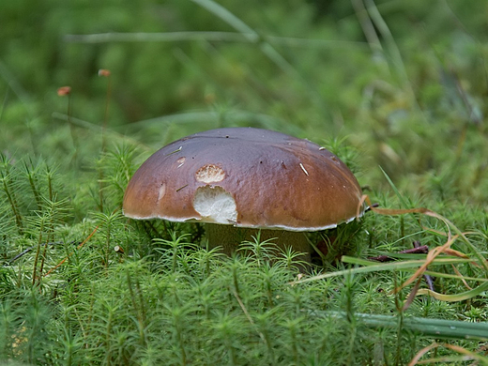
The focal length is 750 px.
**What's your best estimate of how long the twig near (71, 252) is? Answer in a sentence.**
It's 3.8 cm long.

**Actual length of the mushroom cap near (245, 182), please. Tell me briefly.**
11.4 cm.

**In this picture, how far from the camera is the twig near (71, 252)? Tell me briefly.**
Somewhere near 38.8 cm.

